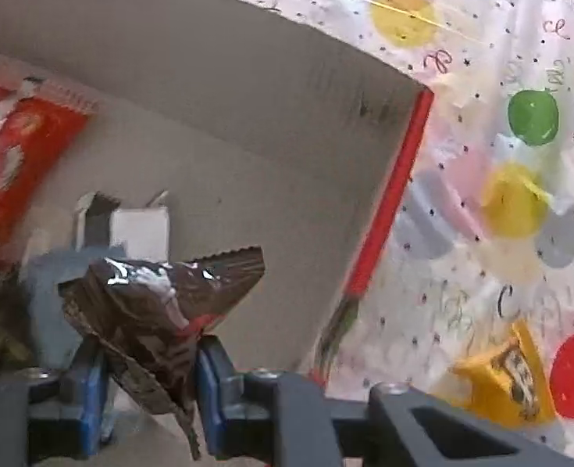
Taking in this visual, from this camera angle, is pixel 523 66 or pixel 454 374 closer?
pixel 454 374

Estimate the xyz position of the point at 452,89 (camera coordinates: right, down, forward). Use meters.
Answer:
(0.107, -0.087, 0.348)

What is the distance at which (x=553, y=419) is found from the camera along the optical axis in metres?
0.281

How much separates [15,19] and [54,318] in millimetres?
168

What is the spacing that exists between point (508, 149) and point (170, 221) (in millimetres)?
208

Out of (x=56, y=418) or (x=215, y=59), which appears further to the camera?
(x=215, y=59)

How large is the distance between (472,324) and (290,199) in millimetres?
118

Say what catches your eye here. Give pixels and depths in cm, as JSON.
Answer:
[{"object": "glossy brown wrapper", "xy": [159, 314], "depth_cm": 12.7}, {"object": "balloon-print birthday cloth", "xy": [461, 55], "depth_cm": 35.9}]

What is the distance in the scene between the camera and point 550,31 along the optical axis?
0.379m

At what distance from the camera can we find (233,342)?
27.8 centimetres

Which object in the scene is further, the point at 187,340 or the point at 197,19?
the point at 197,19

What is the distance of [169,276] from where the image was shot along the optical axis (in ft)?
0.441

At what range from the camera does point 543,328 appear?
30.5cm

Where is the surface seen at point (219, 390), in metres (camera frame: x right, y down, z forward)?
(-0.012, 0.029, 0.106)

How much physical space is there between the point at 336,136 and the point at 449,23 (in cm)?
16.4

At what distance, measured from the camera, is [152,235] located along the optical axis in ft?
0.885

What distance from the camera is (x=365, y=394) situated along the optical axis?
279mm

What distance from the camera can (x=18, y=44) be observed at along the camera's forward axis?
0.977 ft
